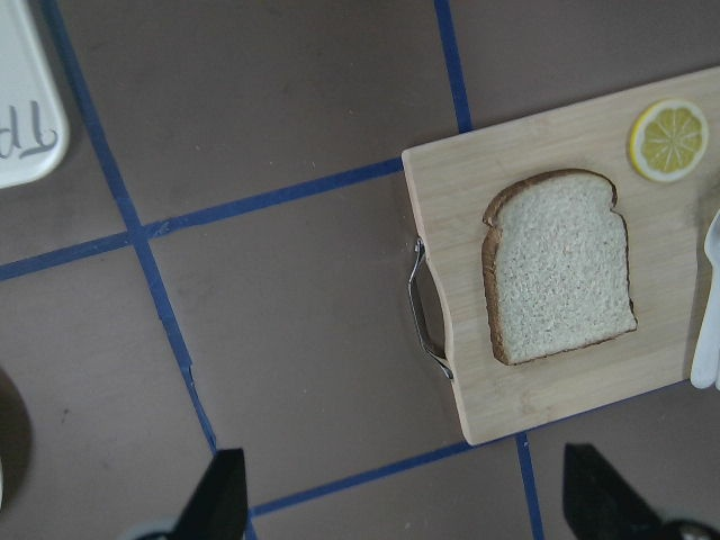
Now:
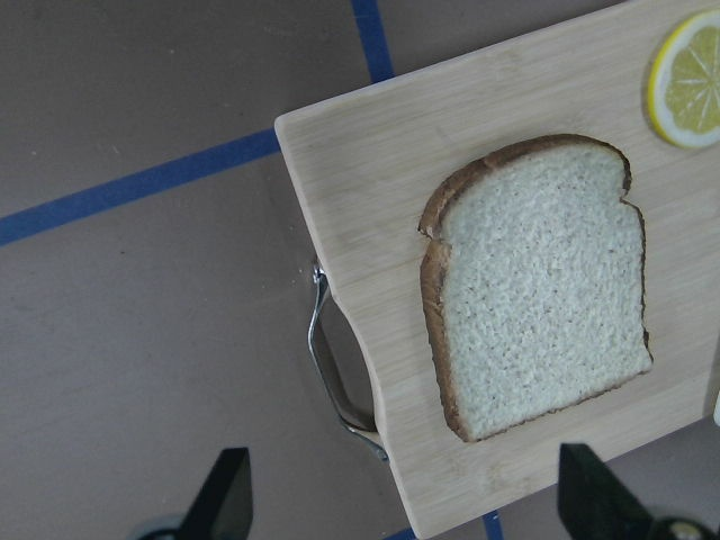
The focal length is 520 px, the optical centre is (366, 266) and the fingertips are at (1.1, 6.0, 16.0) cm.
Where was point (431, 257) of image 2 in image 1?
[489, 237]
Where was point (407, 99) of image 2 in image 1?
[481, 143]
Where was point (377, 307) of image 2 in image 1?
[454, 268]
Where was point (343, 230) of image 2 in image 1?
[437, 217]
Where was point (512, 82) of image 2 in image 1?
[543, 136]
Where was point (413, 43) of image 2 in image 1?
[486, 112]
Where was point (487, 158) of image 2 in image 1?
[526, 179]
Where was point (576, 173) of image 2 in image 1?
[581, 191]
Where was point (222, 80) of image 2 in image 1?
[374, 129]
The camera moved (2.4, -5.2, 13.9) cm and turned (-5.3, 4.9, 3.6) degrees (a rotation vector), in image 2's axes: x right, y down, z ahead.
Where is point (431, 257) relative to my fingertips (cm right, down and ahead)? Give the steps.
Same point in image 1: (489, 237)
Lens distortion: small
Without the rotation = (489, 237) rotated by (5.3, -4.9, -3.6) degrees = (440, 183)
Shift in y = 183 - 257 = -74 px
Pixels from centre = 183 - 266 = -83 px
Depth = (focal length * move down - pixels from centre * move ahead) / shift = (520 * (-5.2) - (-83) * 13.9) / (-74) = (-2704 - (-1153.7)) / (-74) = -1550.3 / (-74) = 20.9 cm
Right of the camera = (x - centre x) * depth / focal length = (431 - 366) * 20.9 / 520 = 2.6 cm
Down from the camera = (y - centre y) * depth / focal length = (257 - 266) * 20.9 / 520 = -0.4 cm
From the fingertips = (right, down, depth) - fingertips = (2.6, -0.4, 20.9) - (1.1, 6.0, 16.0) = (1.5, -6.4, 4.9) cm
Between the fingers? no
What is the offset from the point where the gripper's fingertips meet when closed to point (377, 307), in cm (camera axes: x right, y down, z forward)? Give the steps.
Same point in image 1: (454, 268)
Lens distortion: small
Without the rotation = (454, 268) rotated by (5.3, -4.9, -3.6) degrees = (408, 216)
Shift in y = 216 - 307 = -91 px
Pixels from centre = 216 - 266 = -50 px
Depth = (focal length * move down - pixels from centre * move ahead) / shift = (520 * (-5.2) - (-50) * 13.9) / (-91) = (-2704 - (-695)) / (-91) = -2009 / (-91) = 22.1 cm
Right of the camera = (x - centre x) * depth / focal length = (377 - 366) * 22.1 / 520 = 0.5 cm
Down from the camera = (y - centre y) * depth / focal length = (307 - 266) * 22.1 / 520 = 1.7 cm
From the fingertips = (right, down, depth) - fingertips = (0.5, 1.7, 22.1) - (1.1, 6.0, 16.0) = (-0.6, -4.3, 6.1) cm
Between the fingers? no
